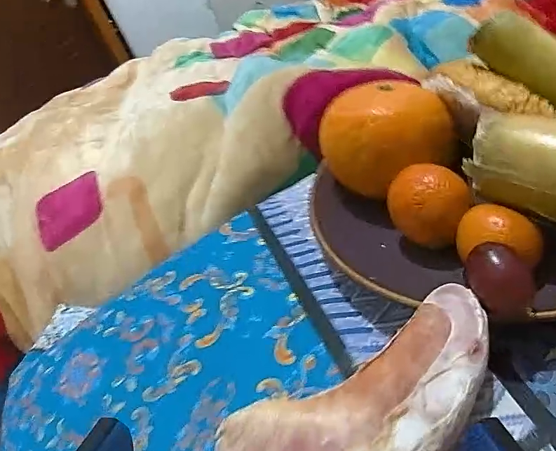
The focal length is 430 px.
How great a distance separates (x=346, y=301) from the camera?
0.183m

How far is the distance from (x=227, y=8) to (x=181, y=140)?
1294 millimetres

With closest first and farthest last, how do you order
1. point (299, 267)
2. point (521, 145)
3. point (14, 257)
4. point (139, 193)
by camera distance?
point (521, 145) < point (299, 267) < point (139, 193) < point (14, 257)

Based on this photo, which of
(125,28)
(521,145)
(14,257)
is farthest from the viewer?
(125,28)

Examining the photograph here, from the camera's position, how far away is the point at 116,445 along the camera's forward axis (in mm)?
93

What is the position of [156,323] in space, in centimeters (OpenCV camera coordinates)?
(-6.5, 5.1, 21.9)

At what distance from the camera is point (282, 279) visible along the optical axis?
8.36 inches

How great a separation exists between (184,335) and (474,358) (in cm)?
14.2

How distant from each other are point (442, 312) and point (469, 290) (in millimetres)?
11

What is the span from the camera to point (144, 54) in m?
1.812

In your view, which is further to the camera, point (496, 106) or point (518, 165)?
point (496, 106)

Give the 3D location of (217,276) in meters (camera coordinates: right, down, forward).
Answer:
(-0.033, 0.027, 0.229)

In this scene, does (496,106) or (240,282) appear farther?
(240,282)

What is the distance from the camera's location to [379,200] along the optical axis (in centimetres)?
21.3

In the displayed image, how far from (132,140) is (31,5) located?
7.274 feet

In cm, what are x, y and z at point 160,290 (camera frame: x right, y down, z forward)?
(-6.7, 3.5, 23.7)

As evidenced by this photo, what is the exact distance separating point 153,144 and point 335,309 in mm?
359

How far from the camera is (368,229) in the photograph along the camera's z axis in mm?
201

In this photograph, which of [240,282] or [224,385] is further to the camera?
[240,282]

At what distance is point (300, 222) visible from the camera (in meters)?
0.237

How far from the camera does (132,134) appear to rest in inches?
19.69

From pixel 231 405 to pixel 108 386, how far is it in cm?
7.8

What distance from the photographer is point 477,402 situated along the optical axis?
124 mm
